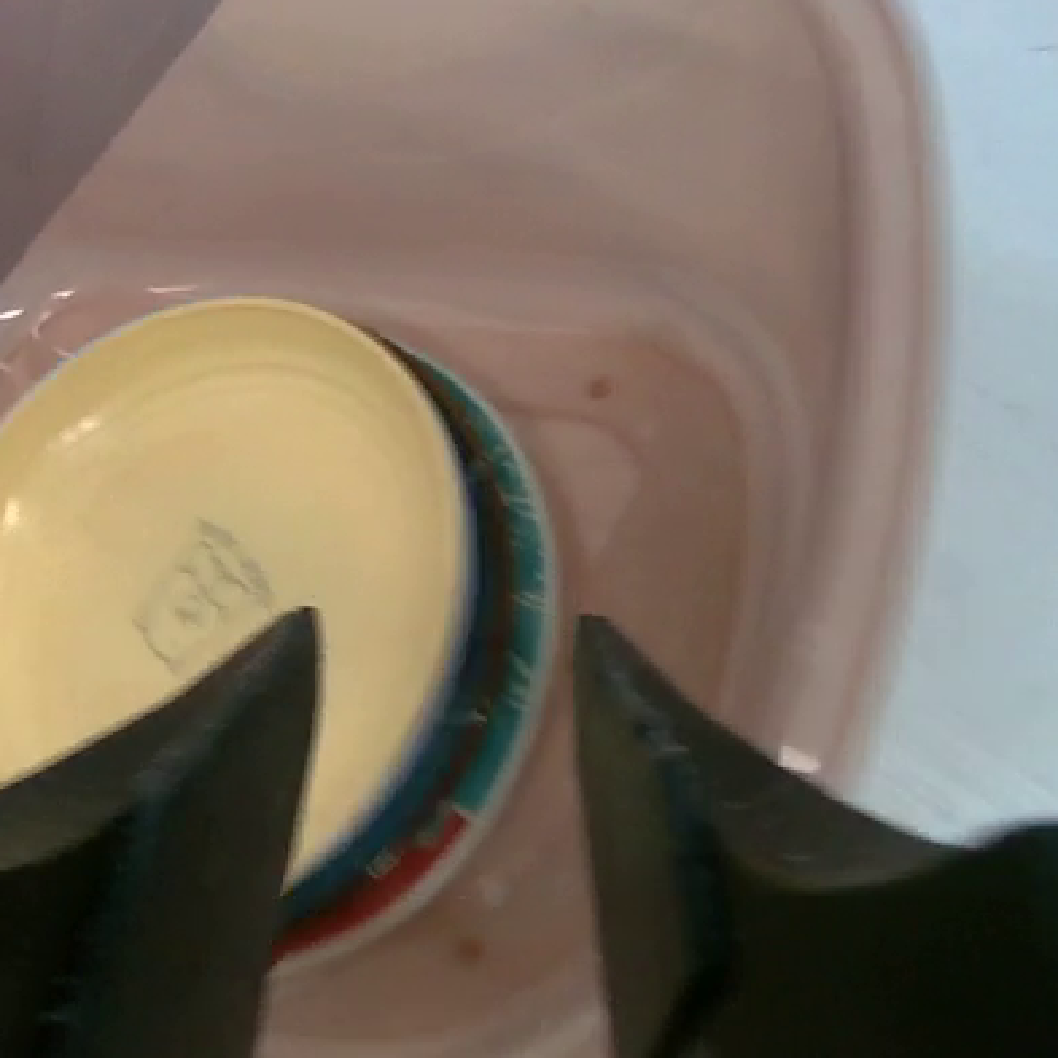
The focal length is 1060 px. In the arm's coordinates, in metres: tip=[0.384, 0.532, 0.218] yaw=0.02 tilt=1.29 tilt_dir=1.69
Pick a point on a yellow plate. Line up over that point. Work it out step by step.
Yellow plate: at (232, 467)
Where the gripper would land: (664, 806)
Gap right in the picture: about -0.121 m
Gap up in the picture: about 0.101 m
Picture right, in the arm's axes = (cos(yaw), sin(yaw)) = (cos(0.02), sin(0.02)) = (1.000, 0.020)
Picture up, in the arm's axes = (-sin(yaw), cos(yaw)) = (-0.020, 1.000)
Move = gap right * picture right + gap up * picture up = -0.121 * (1.000, 0.020) + 0.101 * (-0.020, 1.000) = (-0.123, 0.099) m
New position = tip + move = (0.384, 0.532) + (-0.123, 0.099) = (0.261, 0.631) m
Length of the move = sqrt((-0.123)^2 + 0.099^2) = 0.158 m
Lined up already (within 0.02 m)? 0.158 >= 0.02, so no
